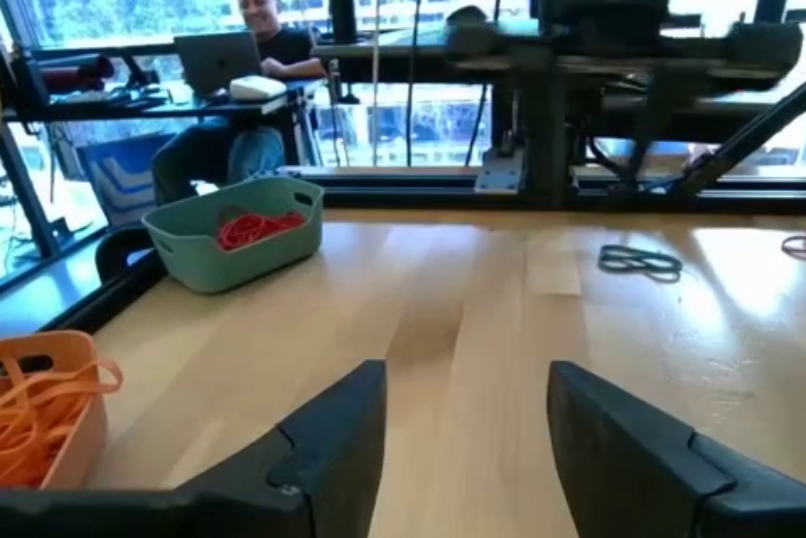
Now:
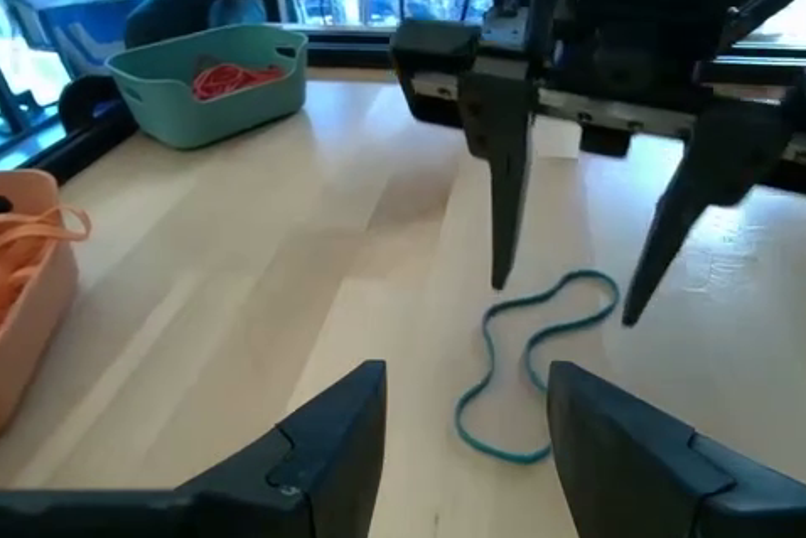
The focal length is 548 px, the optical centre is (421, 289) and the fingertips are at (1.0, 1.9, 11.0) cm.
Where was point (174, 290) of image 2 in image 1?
[199, 439]
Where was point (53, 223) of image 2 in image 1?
[88, 379]
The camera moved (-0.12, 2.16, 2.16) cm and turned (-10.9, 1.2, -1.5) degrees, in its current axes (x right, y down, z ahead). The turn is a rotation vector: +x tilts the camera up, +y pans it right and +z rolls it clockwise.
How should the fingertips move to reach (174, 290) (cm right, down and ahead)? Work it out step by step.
Match in image 1: (199, 439)
Lens distortion: small
Without the rotation = (199, 439) rotated by (10.9, -1.2, 1.5) degrees = (190, 326)
Disparity in y = 326 - 290 = 36 px
Pixels from centre = 326 - 289 = 37 px
Depth = (focal length * move down - pixels from centre * move ahead) / disparity = (548 * 2.16 - 37 * 2.16) / 36 = (1183.68 - 79.92) / 36 = 1103.76 / 36 = 30.7 cm
Right of the camera = (x - centre x) * depth / focal length = (174 - 421) * 30.7 / 548 = -13.8 cm
Down from the camera = (y - centre y) * depth / focal length = (290 - 289) * 30.7 / 548 = 0.1 cm
Offset = (right, down, depth) - fingertips = (-13.8, 0.1, 30.7) - (1.0, 1.9, 11.0) = (-14.8, -1.8, 19.7) cm
If I closed now, would that point be between the fingertips? no
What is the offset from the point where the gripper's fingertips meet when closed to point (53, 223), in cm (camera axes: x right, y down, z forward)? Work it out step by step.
Match in image 1: (88, 379)
Lens distortion: small
Without the rotation = (88, 379) rotated by (10.9, -1.2, 1.5) degrees = (75, 266)
Disparity in y = 266 - 223 = 43 px
Pixels from centre = 266 - 289 = -23 px
Depth = (focal length * move down - pixels from centre * move ahead) / disparity = (548 * 2.16 - (-23) * 2.16) / 43 = (1183.68 - (-49.68)) / 43 = 1233.36 / 43 = 28.7 cm
Right of the camera: about -19.6 cm
Down from the camera: about -3.5 cm
Offset = (right, down, depth) - fingertips = (-19.6, -3.5, 28.7) - (1.0, 1.9, 11.0) = (-20.6, -5.4, 17.7) cm
If I closed now, would that point be between the fingertips? no
